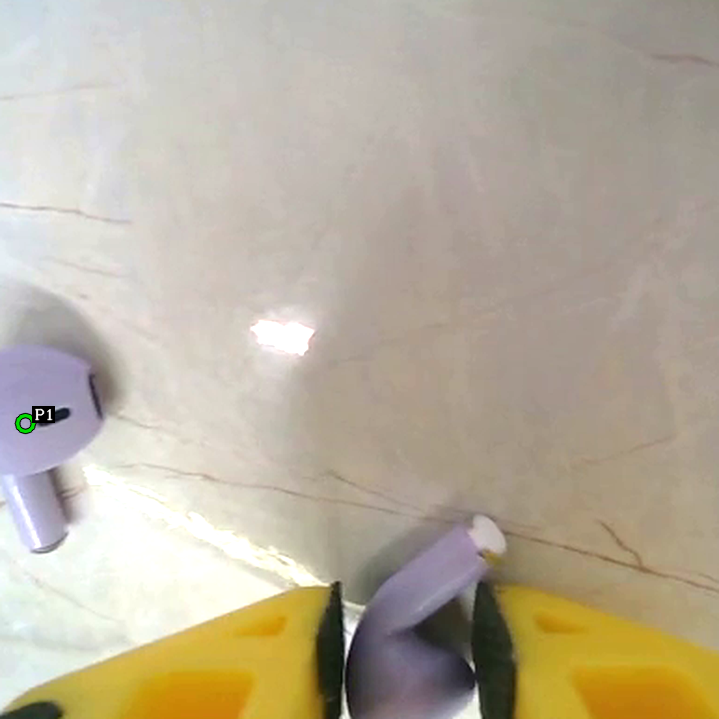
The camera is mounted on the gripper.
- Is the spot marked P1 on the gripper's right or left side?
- Left
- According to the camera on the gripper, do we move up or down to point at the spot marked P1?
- Up
